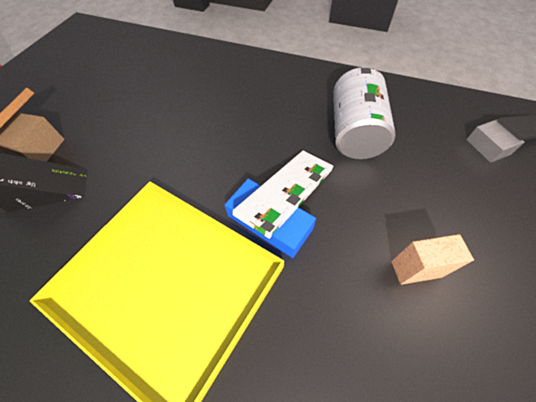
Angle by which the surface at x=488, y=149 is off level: 90°
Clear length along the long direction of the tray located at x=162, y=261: 20.0 cm
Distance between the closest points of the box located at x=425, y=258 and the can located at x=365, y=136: 14.1 cm
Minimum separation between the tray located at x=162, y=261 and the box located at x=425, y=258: 12.4 cm
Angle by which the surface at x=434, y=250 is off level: 0°
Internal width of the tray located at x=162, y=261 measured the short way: 17.3 cm
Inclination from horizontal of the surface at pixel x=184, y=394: 0°
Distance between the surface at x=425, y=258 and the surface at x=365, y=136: 16.8 cm
